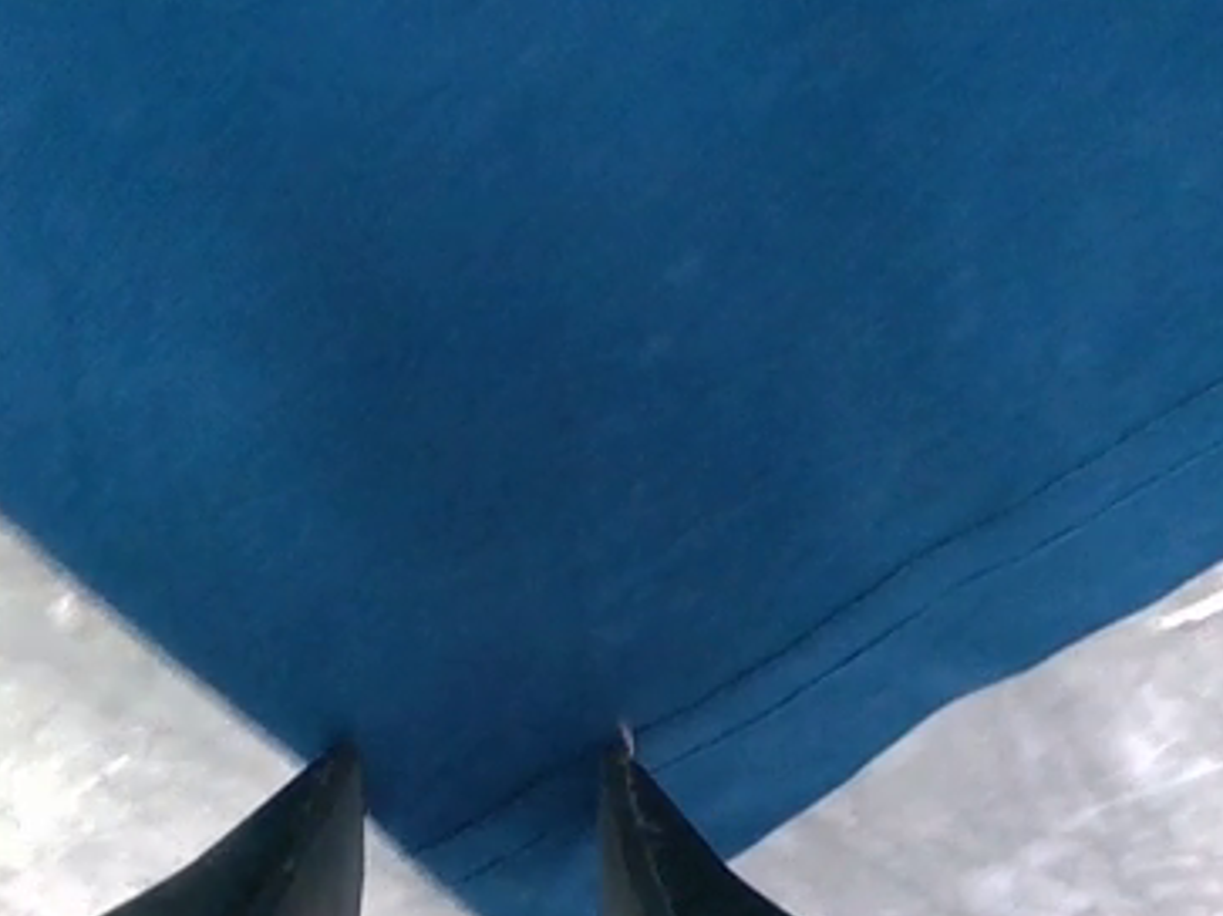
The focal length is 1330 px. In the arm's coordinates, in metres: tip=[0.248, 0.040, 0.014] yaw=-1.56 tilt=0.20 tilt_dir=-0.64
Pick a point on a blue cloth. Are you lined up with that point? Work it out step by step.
Blue cloth: at (702, 284)
Spot straight below the gripper: (470, 745)
Error right in the image ≈ 0.024 m
Error up in the image ≈ 0.057 m
Image right, in the arm's axes = (cos(yaw), sin(yaw)) = (cos(-1.56), sin(-1.56)) = (0.011, -1.000)
Image up, in the arm's axes = (-sin(yaw), cos(yaw)) = (1.000, 0.011)
Move = error right × image right + error up × image up = 0.024 × (0.011, -1.000) + 0.057 × (1.000, 0.011) = (0.057, -0.023) m
New position = tip + move = (0.248, 0.040) + (0.057, -0.023) = (0.305, 0.017) m
Length of the move = √(0.057² + (-0.023)²) = 0.061 m
Lined up (within 0.02 m)? 0.061 ≥ 0.02, so no
